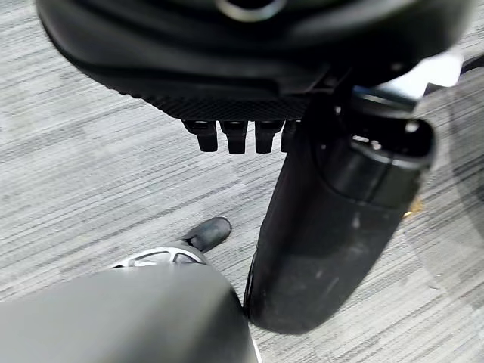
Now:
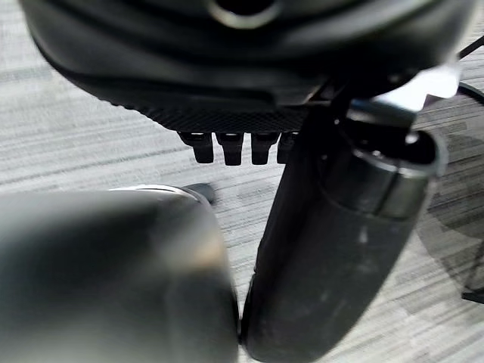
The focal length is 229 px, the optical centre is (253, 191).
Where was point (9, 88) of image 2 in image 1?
[43, 156]
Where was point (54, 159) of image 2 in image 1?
[108, 221]
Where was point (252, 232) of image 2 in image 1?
hidden
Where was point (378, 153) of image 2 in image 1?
on the gripper
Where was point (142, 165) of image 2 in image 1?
[194, 209]
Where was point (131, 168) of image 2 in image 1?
[185, 214]
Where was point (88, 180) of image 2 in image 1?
[146, 234]
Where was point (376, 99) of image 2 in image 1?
moved
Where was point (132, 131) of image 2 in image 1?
[178, 176]
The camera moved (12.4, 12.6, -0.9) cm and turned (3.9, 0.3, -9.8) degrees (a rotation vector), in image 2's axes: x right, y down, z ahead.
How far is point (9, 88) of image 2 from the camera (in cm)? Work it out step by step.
Match in image 1: (43, 156)
Lens distortion: too large to triangulate
Estimated depth ≈ 56.6 cm
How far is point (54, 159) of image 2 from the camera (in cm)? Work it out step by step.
Match in image 1: (108, 221)
Lens distortion: small
Without the rotation = (108, 221) rotated by (-3.9, -0.3, 9.8) degrees = (101, 211)
Shift in y = 211 - 159 = 52 px
Pixels from centre = 211 - 191 = 20 px
Depth = (focal length * move down - pixels from centre * move ahead) / shift = (229 * 12.6 - 20 * (-0.9)) / 52 = (2885.4 - (-18)) / 52 = 2903.4 / 52 = 55.8 cm
